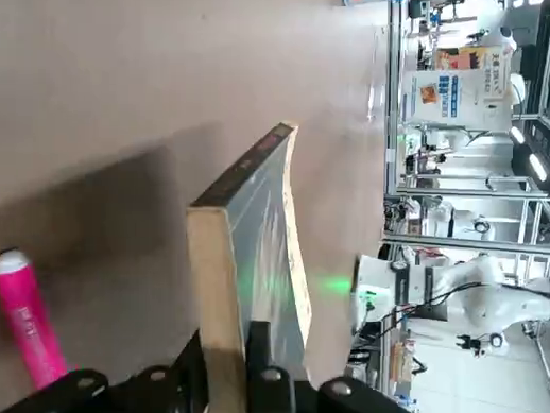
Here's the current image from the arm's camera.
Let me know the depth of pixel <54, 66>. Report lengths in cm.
20.8 centimetres.
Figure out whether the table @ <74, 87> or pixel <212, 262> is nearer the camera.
Pixel <212, 262>.
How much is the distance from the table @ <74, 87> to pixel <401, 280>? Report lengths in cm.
108.3 centimetres.
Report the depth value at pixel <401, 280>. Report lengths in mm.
1162 millimetres.
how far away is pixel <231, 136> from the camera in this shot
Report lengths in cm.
40.6 centimetres.
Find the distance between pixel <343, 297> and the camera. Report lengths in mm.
1048 millimetres.
